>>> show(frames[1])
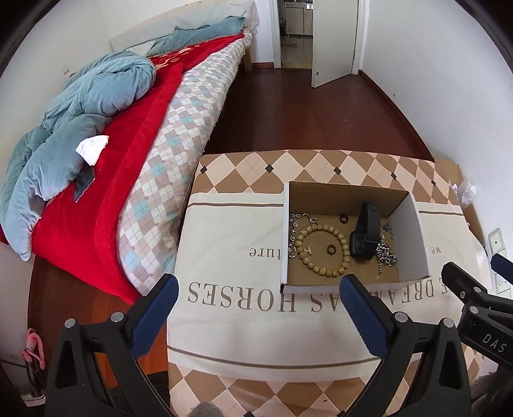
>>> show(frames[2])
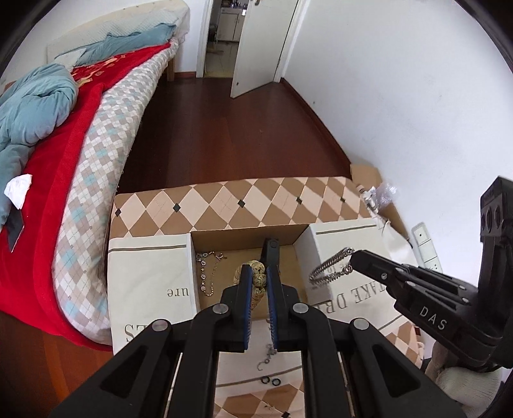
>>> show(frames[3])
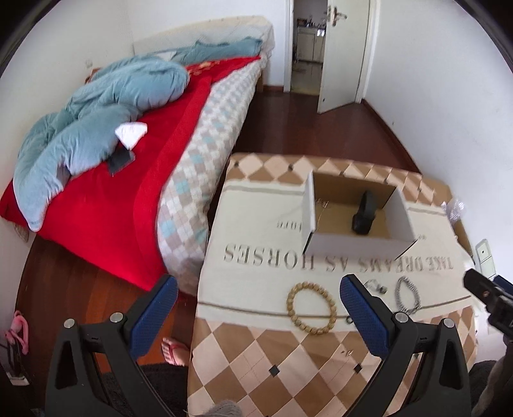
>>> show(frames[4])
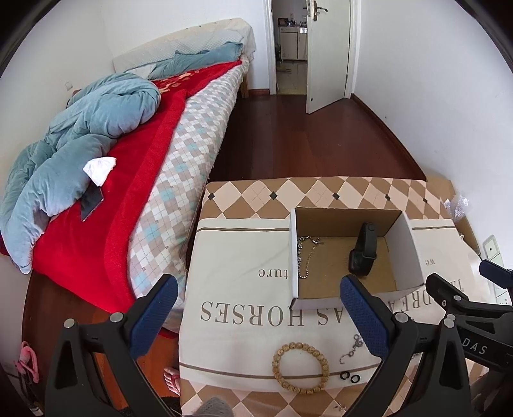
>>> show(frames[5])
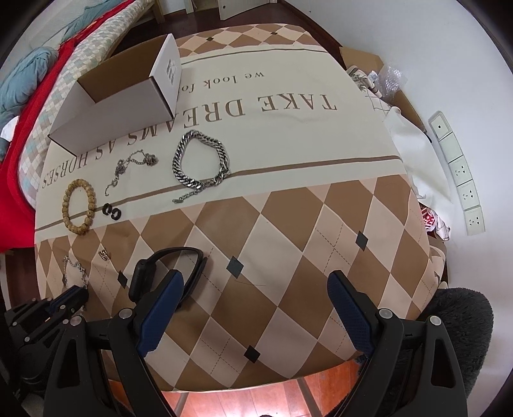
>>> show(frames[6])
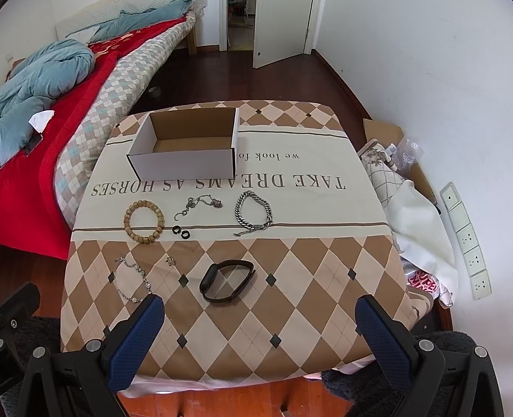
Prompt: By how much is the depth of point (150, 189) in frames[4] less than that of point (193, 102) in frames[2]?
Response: 0.969m

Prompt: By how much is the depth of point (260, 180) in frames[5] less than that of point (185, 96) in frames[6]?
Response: 1.183m

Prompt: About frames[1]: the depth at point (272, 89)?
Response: 1.380m

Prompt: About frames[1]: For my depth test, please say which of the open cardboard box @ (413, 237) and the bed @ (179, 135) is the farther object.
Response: the bed

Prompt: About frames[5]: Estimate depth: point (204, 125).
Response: 0.200m

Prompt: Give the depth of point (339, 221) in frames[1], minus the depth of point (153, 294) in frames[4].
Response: 0.196m

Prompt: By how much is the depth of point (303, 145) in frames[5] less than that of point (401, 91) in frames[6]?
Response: 0.680m

